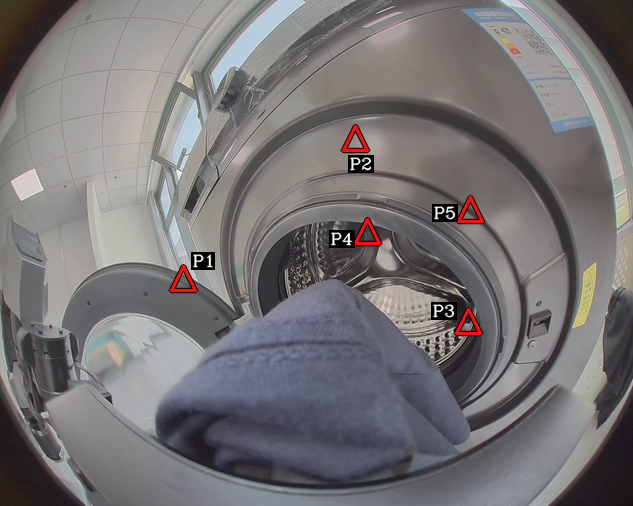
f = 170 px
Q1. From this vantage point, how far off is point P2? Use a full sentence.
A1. In camera coordinates, point P2 has a depth of 109 millimetres.

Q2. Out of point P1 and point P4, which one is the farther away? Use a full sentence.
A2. Measured from the camera, the farther of point P1 and point P4 is point P4.

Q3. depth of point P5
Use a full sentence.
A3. From the viewpoint of this photo, point P5 is 86 millimetres away.

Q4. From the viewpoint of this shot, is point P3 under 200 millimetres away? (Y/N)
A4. N

